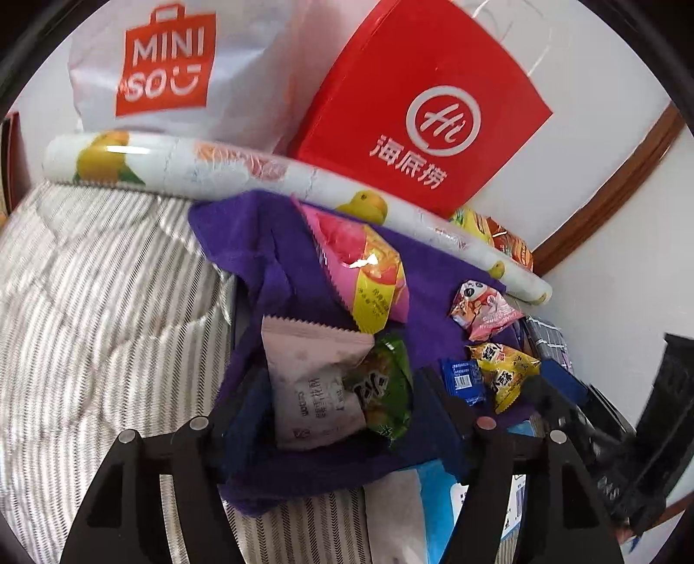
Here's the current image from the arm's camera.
**Question:** Locate a pink-and-yellow packet with one point.
**Answer:** (x=365, y=269)

**Question:** Point to the purple towel, then give the depth in centimetres.
**Answer:** (x=434, y=269), 30 cm

**Question:** Tell me the distance from the viewpoint to point (x=517, y=300). In centimetres, please.
**Answer:** 47

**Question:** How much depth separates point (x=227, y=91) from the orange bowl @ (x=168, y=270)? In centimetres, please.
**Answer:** orange bowl not visible

**Question:** Need depth of point (x=524, y=122) from the camera. In centimetres, please.
**Answer:** 20

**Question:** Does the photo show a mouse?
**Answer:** nope

**Question:** Locate a yellow packet and estimate the distance from the camera (centimetres).
**Answer:** (x=503, y=365), 23 cm

